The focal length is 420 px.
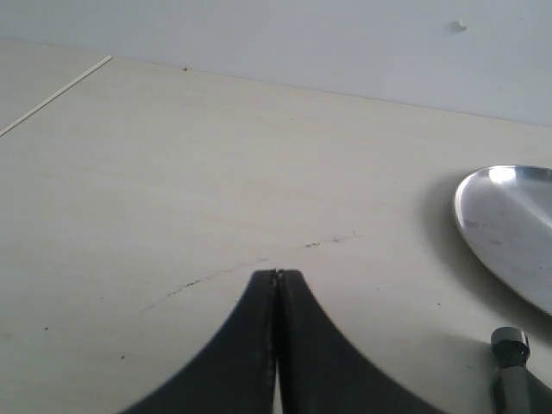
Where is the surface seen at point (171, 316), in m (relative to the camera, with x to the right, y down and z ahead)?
(-0.075, 0.094, 0.309)

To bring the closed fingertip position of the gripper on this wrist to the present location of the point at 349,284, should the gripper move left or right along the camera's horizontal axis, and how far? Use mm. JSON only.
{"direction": "right", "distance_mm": 60}

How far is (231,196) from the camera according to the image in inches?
17.00

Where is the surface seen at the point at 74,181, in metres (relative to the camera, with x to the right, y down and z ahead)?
(-0.200, -0.006, 0.427)

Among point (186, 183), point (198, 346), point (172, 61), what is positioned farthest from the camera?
point (172, 61)

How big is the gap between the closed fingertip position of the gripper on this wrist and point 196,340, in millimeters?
200

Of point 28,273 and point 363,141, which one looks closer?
point 28,273

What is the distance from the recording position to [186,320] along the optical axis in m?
0.309

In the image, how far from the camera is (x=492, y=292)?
0.358m

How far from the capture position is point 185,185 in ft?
1.441

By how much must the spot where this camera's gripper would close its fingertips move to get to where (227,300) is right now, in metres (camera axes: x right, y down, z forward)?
(-0.038, 0.054, 0.206)

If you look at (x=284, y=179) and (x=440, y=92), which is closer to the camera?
(x=284, y=179)

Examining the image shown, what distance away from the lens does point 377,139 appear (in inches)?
22.15

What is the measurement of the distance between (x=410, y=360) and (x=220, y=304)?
14.1cm

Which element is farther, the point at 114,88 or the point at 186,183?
the point at 114,88

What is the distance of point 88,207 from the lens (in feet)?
1.301

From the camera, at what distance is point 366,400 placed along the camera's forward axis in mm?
61

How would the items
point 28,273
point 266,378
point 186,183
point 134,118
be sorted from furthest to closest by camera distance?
point 134,118
point 186,183
point 28,273
point 266,378

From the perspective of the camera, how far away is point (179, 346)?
0.292 m

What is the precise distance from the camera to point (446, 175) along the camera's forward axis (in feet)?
1.657

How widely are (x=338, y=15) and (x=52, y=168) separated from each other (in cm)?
42.2

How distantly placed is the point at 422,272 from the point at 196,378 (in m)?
0.336

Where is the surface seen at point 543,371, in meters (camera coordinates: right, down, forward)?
(0.190, 0.130, 0.302)

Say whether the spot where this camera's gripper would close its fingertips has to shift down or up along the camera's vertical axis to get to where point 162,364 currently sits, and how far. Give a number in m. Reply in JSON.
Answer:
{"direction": "down", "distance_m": 0.084}

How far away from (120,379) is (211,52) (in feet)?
1.708

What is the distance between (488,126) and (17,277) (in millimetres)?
614

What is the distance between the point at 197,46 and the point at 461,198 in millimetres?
449
